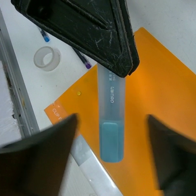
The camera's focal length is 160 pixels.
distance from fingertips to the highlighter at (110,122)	1.6 centimeters
